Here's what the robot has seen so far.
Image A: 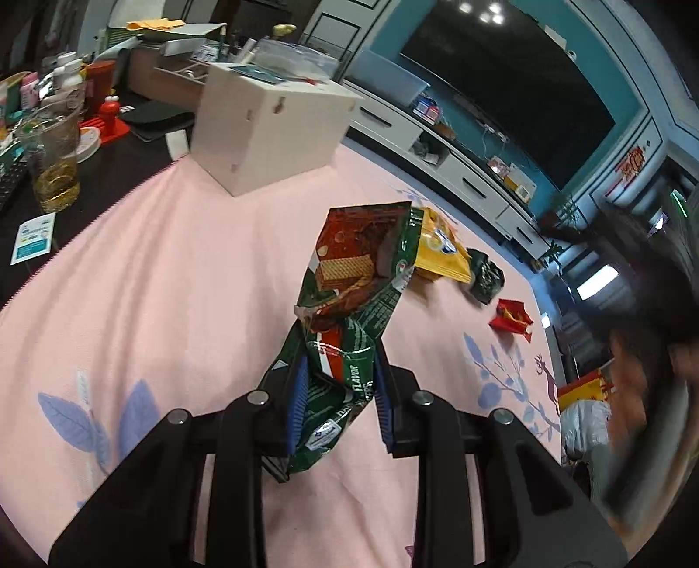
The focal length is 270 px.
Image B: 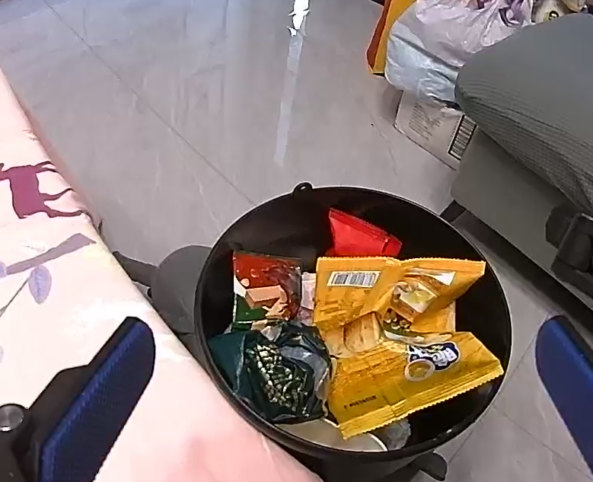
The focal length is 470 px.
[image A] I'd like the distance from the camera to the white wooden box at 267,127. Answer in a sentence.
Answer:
The white wooden box at 267,127 sits about 21.1 centimeters away.
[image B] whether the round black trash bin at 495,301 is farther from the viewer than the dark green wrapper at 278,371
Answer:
yes
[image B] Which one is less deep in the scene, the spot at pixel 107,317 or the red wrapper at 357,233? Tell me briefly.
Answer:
The spot at pixel 107,317.
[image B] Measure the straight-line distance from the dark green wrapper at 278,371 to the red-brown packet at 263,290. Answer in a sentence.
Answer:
The distance is about 9.0 centimeters.
